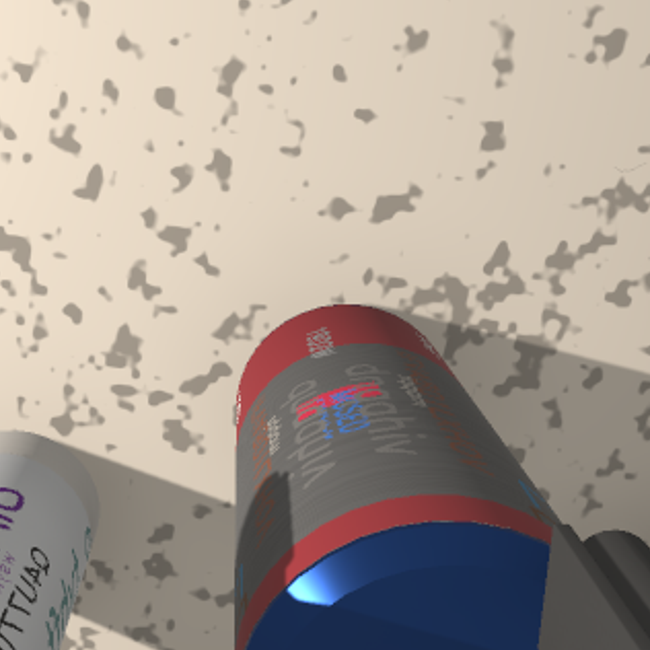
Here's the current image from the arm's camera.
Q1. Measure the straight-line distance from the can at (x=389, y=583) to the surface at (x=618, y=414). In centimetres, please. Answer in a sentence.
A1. They're about 15.8 cm apart.

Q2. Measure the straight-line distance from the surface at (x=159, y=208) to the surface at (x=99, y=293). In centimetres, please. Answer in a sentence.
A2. They're about 3.2 cm apart.

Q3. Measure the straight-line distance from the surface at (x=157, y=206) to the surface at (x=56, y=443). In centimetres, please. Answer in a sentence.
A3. They're about 8.3 cm apart.

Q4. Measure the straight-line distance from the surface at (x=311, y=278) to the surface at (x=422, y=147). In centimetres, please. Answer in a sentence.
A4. They're about 5.1 cm apart.

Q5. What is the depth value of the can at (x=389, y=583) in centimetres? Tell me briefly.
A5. About 11.9 cm from the camera.

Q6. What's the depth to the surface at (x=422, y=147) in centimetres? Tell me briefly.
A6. Maybe 22.1 cm.

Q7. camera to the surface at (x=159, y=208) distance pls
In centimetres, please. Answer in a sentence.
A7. I'd estimate 21.8 cm.

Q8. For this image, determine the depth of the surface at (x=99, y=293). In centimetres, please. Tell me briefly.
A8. About 22.4 cm from the camera.

